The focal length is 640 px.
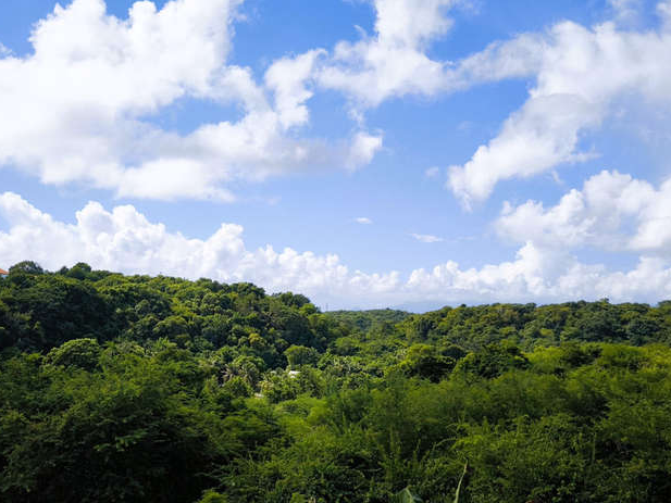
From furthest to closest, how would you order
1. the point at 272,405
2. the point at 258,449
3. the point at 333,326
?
the point at 333,326
the point at 272,405
the point at 258,449

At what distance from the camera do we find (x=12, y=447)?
16.0 m

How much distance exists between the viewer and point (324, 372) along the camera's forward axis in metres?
44.1

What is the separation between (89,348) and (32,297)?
1338 centimetres

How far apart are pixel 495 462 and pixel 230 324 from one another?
49844 mm

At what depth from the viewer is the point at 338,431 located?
1678cm

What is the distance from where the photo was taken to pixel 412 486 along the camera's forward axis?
42.3ft

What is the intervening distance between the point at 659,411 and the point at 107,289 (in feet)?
179

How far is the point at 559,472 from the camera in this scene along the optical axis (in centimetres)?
1124

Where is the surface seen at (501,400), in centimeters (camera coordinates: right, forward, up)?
(391, 1591, -360)

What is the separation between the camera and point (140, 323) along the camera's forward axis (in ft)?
177

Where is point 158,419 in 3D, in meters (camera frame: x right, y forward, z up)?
(-4.78, 16.67, -4.58)

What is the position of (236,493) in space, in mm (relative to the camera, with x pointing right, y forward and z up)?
(-2389, 15084, -5892)

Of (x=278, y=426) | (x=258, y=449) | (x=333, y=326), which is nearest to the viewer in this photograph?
(x=258, y=449)

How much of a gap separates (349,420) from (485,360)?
8.75m

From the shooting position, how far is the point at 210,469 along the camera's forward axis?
17.4 meters

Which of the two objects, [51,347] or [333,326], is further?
[333,326]

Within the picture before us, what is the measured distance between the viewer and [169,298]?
6422 cm

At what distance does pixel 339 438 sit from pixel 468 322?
55280 mm

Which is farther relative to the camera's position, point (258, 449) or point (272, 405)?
point (272, 405)

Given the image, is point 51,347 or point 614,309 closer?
point 51,347

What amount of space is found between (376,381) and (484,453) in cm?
1033

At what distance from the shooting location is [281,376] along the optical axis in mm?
44742
